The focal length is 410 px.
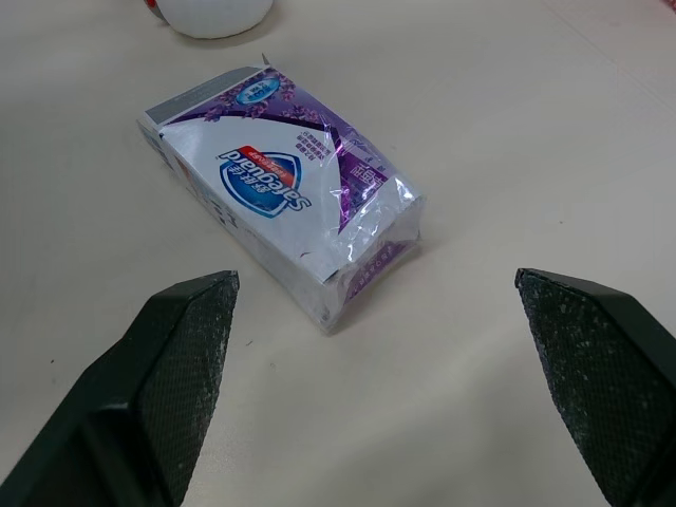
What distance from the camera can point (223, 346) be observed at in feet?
0.304

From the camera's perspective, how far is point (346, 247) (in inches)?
5.27

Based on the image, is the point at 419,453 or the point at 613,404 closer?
the point at 613,404

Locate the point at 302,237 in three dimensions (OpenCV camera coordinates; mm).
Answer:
(-12, -6, 137)

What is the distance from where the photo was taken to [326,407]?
13.0 cm

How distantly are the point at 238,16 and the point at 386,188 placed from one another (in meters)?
0.161

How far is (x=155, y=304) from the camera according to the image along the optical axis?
2.86 inches

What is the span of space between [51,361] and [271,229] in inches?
3.48

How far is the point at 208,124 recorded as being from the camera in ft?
0.550

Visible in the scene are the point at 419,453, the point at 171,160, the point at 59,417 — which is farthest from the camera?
the point at 171,160

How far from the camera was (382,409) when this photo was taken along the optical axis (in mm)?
130

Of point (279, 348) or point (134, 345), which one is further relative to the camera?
point (279, 348)

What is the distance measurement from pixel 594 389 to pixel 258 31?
0.264m

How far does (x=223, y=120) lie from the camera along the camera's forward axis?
168 millimetres

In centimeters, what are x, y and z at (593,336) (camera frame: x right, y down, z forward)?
(4.5, 1.5, 7.3)

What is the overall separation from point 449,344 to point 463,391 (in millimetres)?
17

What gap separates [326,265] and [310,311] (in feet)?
0.081

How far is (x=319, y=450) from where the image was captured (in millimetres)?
120

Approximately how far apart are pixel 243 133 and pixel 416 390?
4.57 inches

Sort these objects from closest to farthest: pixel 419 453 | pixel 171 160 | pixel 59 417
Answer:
pixel 59 417 → pixel 419 453 → pixel 171 160

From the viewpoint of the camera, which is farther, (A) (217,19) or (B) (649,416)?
(A) (217,19)

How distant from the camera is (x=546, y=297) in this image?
0.293 feet

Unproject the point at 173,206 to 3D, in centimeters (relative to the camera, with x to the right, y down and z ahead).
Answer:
(-7.2, -2.1, 17.7)
